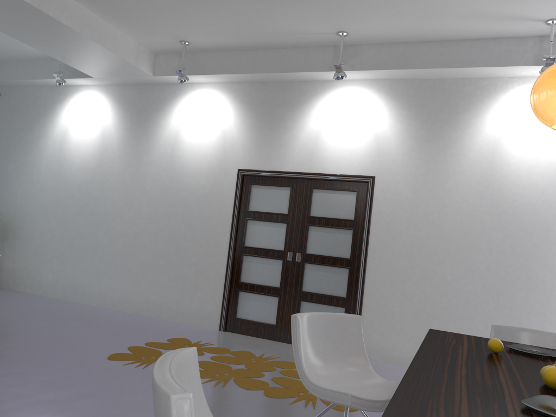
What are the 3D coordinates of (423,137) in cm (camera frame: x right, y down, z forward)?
(162, -80, 538)

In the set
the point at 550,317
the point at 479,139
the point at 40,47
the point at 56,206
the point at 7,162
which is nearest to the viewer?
the point at 550,317

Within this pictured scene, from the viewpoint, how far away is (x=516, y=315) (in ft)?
16.0

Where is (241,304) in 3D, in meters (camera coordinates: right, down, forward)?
(-0.45, 1.20, 6.01)

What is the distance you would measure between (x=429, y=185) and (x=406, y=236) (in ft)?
1.99

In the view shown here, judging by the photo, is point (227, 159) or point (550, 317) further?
point (227, 159)

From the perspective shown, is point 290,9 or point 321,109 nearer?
point 290,9

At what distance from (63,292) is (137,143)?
8.02 ft

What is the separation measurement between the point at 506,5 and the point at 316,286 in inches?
136

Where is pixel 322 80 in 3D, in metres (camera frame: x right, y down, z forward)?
(0.55, -1.56, 5.88)

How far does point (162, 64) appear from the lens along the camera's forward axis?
6419 millimetres

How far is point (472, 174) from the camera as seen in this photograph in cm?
515

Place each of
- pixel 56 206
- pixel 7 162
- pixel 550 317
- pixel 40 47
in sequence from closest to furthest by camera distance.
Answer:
pixel 550 317
pixel 40 47
pixel 56 206
pixel 7 162

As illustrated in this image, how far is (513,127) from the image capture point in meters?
5.06

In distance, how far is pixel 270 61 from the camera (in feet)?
19.2

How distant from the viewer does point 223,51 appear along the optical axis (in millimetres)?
6094

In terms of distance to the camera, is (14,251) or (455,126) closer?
(455,126)

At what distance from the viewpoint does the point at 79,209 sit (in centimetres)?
707

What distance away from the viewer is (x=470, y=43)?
5.01m

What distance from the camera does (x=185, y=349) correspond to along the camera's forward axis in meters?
1.62

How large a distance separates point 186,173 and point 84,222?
71.0 inches

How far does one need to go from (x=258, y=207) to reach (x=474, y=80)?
9.43 ft

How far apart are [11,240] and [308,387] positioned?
6594 millimetres
